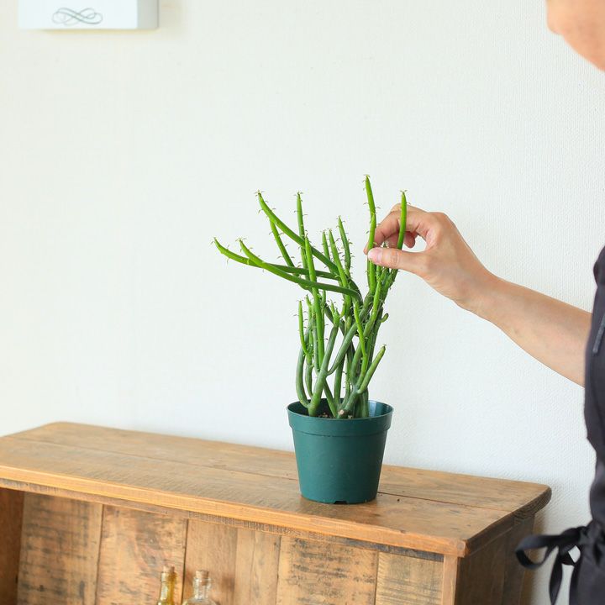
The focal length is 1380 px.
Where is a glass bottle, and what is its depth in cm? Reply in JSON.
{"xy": [167, 586], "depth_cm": 178.4}
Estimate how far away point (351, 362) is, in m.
1.62
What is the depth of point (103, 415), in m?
2.03
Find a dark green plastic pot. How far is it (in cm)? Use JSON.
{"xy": [339, 454], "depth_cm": 158.9}
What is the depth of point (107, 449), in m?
1.84
